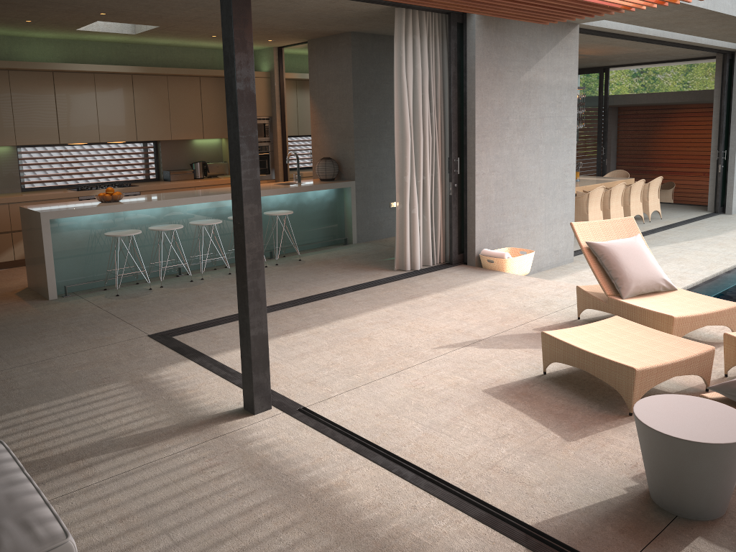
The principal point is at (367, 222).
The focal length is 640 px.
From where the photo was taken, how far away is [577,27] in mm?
8512

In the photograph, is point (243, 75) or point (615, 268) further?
point (615, 268)

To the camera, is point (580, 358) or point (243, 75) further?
point (580, 358)

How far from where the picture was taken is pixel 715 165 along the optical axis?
13112mm

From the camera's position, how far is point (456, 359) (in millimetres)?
4606

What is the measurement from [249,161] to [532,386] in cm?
228

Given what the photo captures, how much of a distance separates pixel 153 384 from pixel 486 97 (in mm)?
4917

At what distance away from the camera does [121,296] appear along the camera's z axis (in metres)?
6.52

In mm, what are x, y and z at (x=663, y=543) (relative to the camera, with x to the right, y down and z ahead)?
(1185, 1287, 2552)

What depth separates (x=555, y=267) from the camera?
871 cm

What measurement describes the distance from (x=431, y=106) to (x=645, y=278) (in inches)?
127

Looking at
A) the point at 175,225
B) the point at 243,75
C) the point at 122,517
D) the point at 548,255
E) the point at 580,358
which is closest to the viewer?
the point at 122,517

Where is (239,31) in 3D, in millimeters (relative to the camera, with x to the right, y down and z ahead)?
(-694, -1035, 3435)

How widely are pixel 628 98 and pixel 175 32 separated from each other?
38.2 ft

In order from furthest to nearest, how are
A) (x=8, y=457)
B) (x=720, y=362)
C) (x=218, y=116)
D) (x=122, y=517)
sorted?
(x=218, y=116) > (x=720, y=362) > (x=122, y=517) > (x=8, y=457)

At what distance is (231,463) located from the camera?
320 centimetres

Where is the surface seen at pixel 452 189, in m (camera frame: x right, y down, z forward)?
(0.99, -0.39, 7.44)

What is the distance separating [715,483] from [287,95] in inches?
363

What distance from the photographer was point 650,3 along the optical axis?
623 centimetres

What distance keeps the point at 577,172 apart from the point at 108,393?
63.9 feet

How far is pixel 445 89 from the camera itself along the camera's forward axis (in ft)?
24.4

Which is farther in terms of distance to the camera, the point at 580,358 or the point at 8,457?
the point at 580,358

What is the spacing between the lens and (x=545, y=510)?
2.78m
